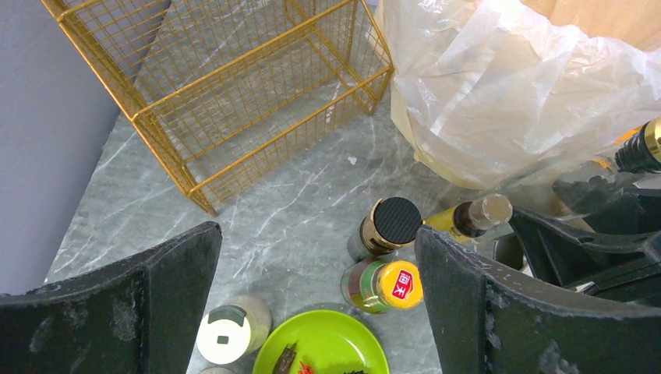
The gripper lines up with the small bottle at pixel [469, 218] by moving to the right.
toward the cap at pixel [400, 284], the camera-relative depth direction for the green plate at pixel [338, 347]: closer
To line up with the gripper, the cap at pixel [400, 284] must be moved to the left in this image.
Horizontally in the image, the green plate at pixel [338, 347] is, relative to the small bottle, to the left.
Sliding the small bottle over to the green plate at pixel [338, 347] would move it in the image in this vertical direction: down.
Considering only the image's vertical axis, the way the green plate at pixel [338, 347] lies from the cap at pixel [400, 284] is down.
